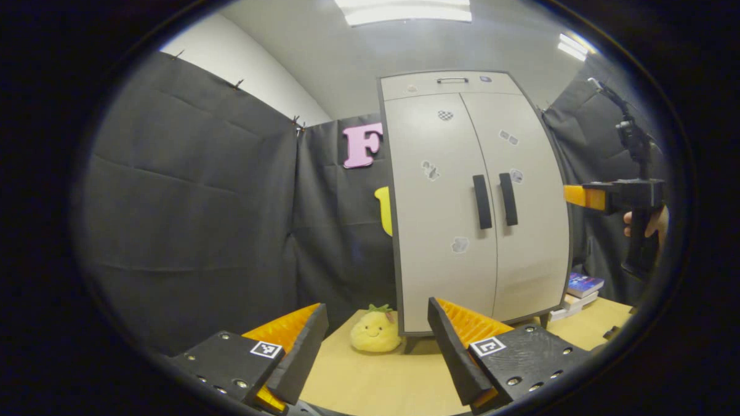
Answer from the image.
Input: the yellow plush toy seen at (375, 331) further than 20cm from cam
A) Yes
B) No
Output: A)
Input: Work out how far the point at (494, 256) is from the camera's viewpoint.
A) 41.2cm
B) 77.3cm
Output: A)
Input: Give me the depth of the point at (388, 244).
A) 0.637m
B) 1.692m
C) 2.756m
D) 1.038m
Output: D)
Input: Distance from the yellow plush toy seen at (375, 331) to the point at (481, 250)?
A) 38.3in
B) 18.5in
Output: B)
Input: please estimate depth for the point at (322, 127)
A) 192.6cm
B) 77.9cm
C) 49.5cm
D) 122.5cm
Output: D)
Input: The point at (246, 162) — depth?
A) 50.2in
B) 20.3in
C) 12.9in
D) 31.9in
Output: D)
